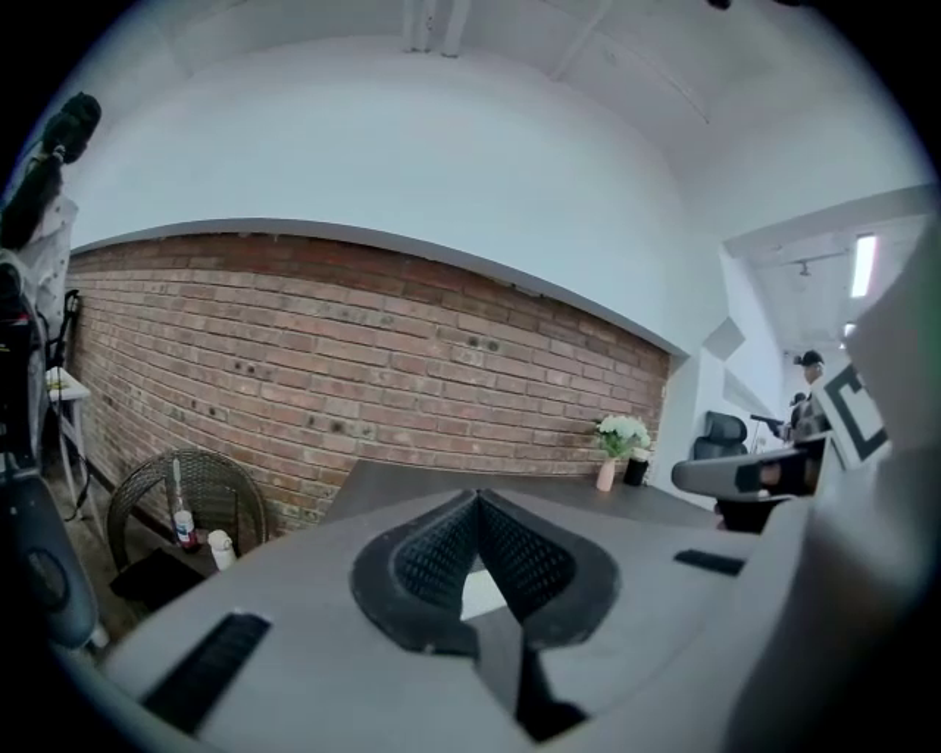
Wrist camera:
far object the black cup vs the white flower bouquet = the black cup
